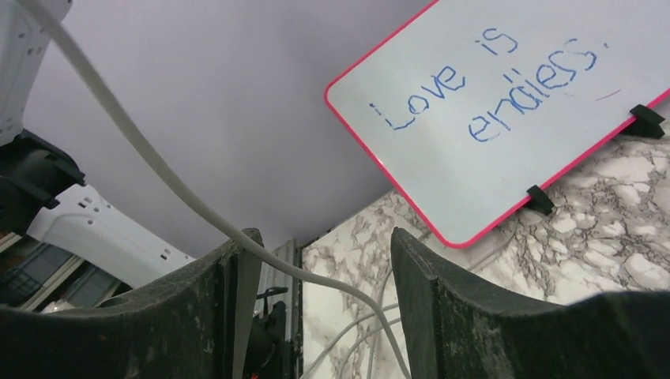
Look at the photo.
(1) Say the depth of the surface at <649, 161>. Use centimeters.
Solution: 37.2 centimeters
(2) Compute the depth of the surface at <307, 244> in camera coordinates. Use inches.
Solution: 28.7 inches
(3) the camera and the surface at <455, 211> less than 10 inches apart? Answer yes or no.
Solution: no
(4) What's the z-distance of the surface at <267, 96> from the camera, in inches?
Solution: 25.0 inches
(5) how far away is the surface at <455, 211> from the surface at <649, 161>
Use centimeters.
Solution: 21.2 centimeters
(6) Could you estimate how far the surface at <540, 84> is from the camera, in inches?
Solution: 17.0 inches
